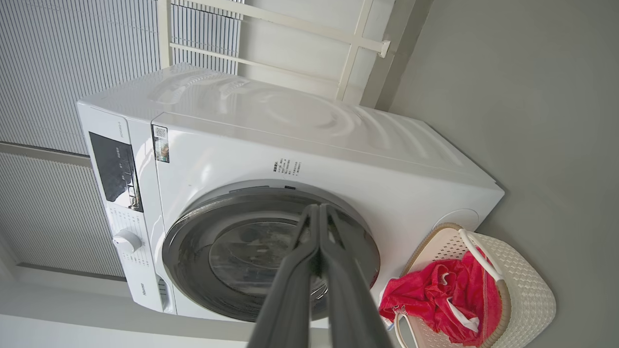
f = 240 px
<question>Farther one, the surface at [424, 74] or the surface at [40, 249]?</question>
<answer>the surface at [40, 249]</answer>
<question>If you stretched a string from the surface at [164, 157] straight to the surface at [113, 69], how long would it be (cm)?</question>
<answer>around 106.8cm</answer>
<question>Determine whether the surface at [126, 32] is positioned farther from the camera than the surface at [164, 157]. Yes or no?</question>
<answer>yes</answer>
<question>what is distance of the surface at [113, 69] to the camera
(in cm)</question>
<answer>around 110.4cm</answer>
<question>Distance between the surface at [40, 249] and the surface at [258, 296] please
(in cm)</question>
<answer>around 217.0cm</answer>
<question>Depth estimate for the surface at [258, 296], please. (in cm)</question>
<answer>around 64.2cm</answer>
